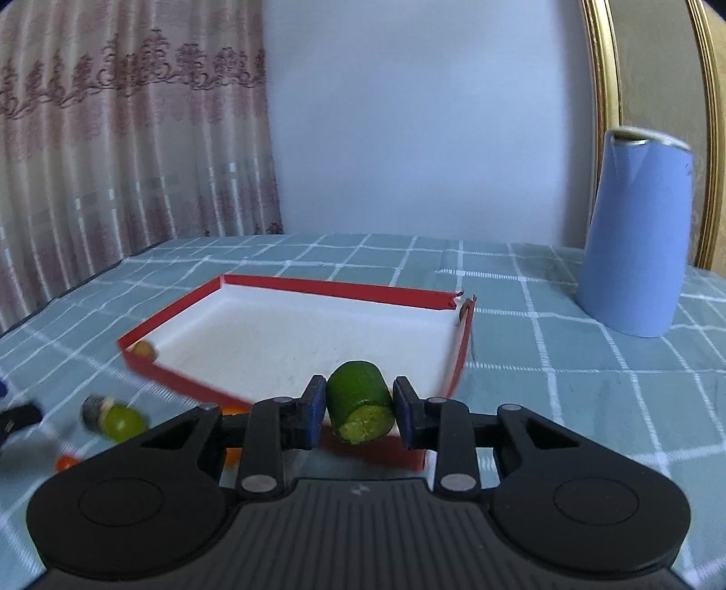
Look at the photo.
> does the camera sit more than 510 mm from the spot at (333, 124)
Yep
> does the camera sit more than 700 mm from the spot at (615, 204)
Nope
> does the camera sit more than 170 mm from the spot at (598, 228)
Yep
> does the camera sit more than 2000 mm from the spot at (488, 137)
Nope
